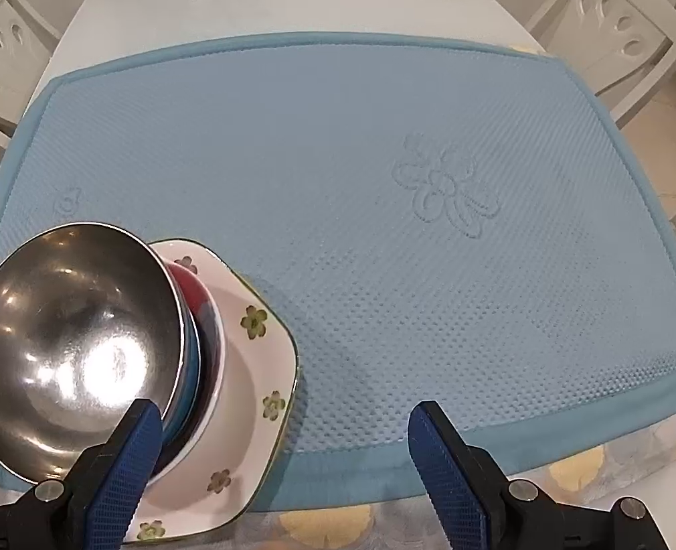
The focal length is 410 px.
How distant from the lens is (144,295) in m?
0.160

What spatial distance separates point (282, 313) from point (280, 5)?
0.490m

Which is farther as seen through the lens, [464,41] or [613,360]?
[464,41]

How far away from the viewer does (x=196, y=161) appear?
344mm

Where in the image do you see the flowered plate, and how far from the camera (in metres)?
(256, 415), 0.214 metres

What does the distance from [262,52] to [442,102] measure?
0.212 m

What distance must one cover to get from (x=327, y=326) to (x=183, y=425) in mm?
146

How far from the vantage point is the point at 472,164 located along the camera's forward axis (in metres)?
0.368

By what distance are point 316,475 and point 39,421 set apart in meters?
0.164

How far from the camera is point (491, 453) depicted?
0.248 m

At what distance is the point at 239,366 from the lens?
0.761 feet

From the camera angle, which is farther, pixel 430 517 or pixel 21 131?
pixel 21 131

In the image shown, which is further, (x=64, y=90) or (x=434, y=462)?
(x=64, y=90)

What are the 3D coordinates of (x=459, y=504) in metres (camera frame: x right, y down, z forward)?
(0.030, 0.051, 0.082)

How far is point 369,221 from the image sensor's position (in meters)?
0.326

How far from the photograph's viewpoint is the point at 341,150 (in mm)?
361

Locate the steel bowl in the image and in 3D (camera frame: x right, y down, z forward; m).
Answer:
[69, 348], at (-0.129, 0.034, 0.167)

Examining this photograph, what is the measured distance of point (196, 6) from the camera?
51.5 cm

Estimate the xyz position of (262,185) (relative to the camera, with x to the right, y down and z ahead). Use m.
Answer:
(-0.062, -0.075, 0.335)
